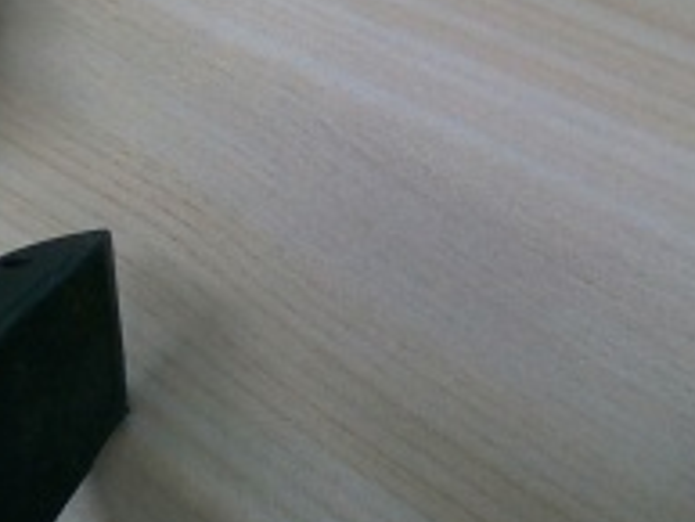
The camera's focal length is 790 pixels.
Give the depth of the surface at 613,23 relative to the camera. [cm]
11.7
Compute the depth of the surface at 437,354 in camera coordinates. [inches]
3.9
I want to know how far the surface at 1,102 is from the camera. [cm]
12.0
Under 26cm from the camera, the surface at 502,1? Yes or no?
Yes.
